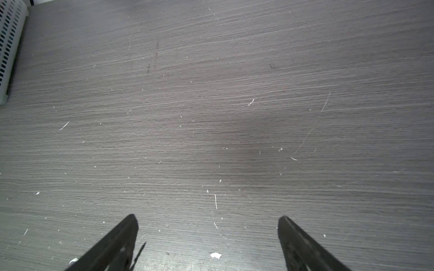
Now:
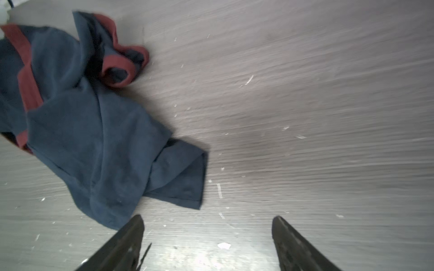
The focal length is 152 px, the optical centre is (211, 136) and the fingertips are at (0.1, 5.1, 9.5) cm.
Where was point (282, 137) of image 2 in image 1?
[278, 157]
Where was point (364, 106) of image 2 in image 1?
[350, 137]
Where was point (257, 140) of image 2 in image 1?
[254, 157]
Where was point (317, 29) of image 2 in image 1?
[315, 64]
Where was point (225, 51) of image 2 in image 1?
[232, 73]
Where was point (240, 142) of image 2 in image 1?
[238, 157]
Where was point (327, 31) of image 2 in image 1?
[323, 68]
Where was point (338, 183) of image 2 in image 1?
[324, 204]
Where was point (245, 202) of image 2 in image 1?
[239, 215]
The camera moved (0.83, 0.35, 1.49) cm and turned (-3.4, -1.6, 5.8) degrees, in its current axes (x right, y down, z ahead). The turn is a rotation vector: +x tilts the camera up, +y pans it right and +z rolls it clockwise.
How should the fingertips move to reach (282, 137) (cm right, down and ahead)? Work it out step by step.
Same point in image 1: (278, 157)
Lens distortion: small
Without the rotation = (278, 157) rotated by (3.4, 1.6, -5.8) degrees = (284, 141)
Disparity in y = 141 - 137 = 4 px, too small to triangulate
Estimated depth ≈ 17.1 cm
Right of the camera = (x - centre x) * depth / focal length = (282 - 211) * 17.1 / 152 = 8.0 cm
Down from the camera = (y - centre y) * depth / focal length = (137 - 136) * 17.1 / 152 = 0.1 cm
Offset = (right, down, depth) - fingertips = (8.0, 0.1, 17.1) - (0.1, 5.1, 9.5) = (7.9, -5.0, 7.6) cm
Would the fingertips close on that exact spot? no
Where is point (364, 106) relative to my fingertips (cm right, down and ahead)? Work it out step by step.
Same point in image 1: (350, 137)
Lens distortion: small
Without the rotation = (350, 137) rotated by (3.4, 1.6, -5.8) degrees = (358, 113)
Disparity in y = 113 - 106 = 7 px, too small to triangulate
Estimated depth ≈ 15.3 cm
Right of the camera ≈ 15.4 cm
Down from the camera ≈ -2.8 cm
Offset = (right, down, depth) - fingertips = (15.4, -2.8, 15.3) - (0.1, 5.1, 9.5) = (15.3, -7.9, 5.8) cm
Would the fingertips close on that exact spot? no
